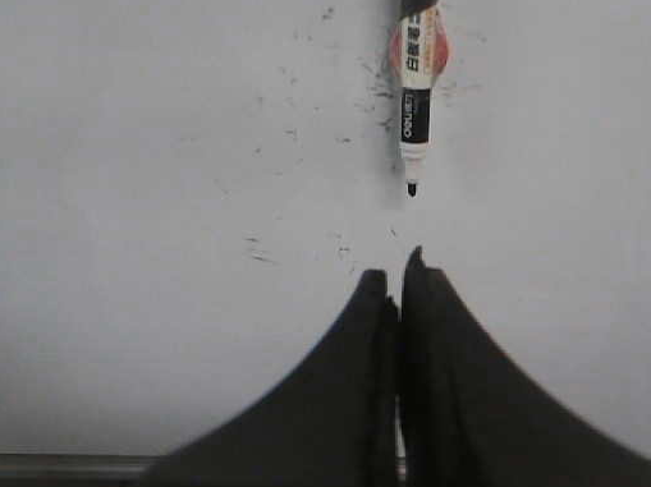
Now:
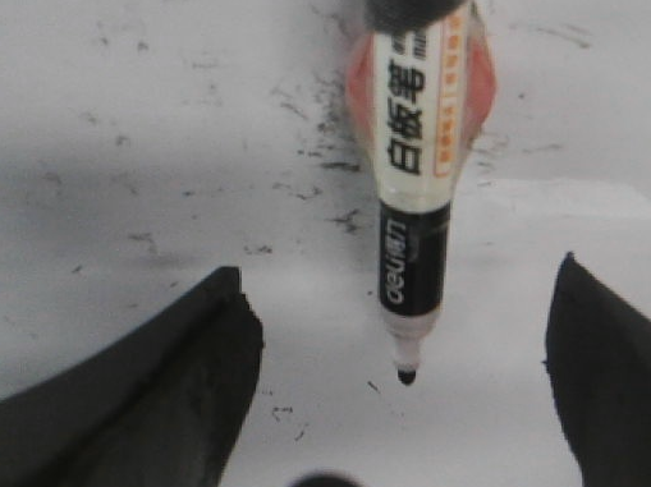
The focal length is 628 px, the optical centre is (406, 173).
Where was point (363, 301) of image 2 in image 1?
[391, 172]
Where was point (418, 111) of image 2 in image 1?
[418, 44]
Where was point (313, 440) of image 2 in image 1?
[358, 275]
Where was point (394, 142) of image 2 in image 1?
[409, 58]
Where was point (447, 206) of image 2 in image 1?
[429, 89]
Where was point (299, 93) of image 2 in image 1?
[369, 59]
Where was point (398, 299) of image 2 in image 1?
[409, 134]
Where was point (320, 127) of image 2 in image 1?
[377, 75]
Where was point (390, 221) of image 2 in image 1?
[406, 95]
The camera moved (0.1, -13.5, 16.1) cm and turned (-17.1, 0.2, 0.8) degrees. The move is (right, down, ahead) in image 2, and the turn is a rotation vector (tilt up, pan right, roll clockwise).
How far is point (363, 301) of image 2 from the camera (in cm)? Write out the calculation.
Match in image 1: (391, 172)
Lens distortion: small
Without the rotation = (391, 172) rotated by (17.1, -0.2, -0.8) degrees = (387, -21)
Disparity in y = -21 − 301 = -322 px
Pixels from centre = -21 − 173 = -194 px
Depth = (focal length × move down − pixels from centre × move ahead) ÷ disparity = (628 × (-13.5) − (-194) × 16.1) ÷ (-322) = (-8478 − (-3123.4)) ÷ (-322) = -5354.6 ÷ (-322) = 16.6 cm
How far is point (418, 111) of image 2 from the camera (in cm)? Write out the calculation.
Match in image 1: (418, 44)
Lens distortion: small
Without the rotation = (418, 44) rotated by (17.1, -0.2, -0.8) degrees = (414, -171)
Disparity in y = -171 − 111 = -282 px
Pixels from centre = -171 − 173 = -344 px
Depth = (focal length × move down − pixels from centre × move ahead) ÷ disparity = (628 × (-13.5) − (-344) × 16.1) ÷ (-282) = (-8478 − (-5538.4)) ÷ (-282) = -2939.6 ÷ (-282) = 10.4 cm
